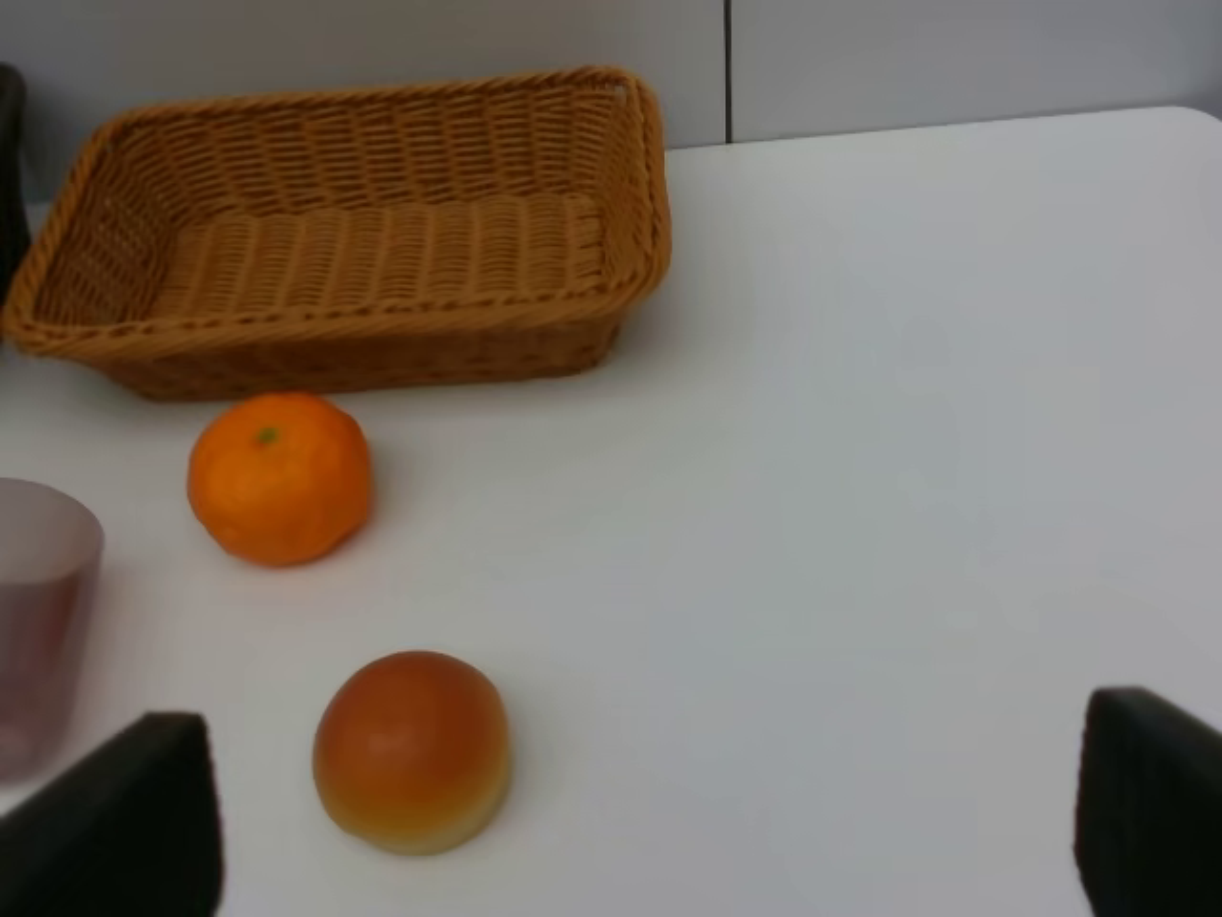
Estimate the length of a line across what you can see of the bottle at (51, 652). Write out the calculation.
True span ≈ 10.1 cm
Edges: (51, 490), (51, 751)
Span in the image = 751 − 490 = 261 px
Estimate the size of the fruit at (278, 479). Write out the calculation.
True span ≈ 6.7 cm
Edges: (189, 479), (371, 479)
Span in the image = 371 − 189 = 182 px
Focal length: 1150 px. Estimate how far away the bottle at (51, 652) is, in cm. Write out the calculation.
Depth = focal length × true span / span in the image = 1150 × 10.1 / 261 = 44.5 cm
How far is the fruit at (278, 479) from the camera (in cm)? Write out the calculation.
Depth = focal length × true span / span in the image = 1150 × 6.7 / 182 = 42.3 cm
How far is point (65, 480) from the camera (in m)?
0.510
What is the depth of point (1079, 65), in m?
0.606
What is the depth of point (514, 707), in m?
0.412
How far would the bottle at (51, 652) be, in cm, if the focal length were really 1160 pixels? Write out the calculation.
Depth = focal length × true span / span in the image = 1160 × 10.1 / 261 = 44.9 cm
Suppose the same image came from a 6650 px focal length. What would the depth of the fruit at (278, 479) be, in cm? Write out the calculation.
Depth = focal length × true span / span in the image = 6650 × 6.7 / 182 = 244.8 cm
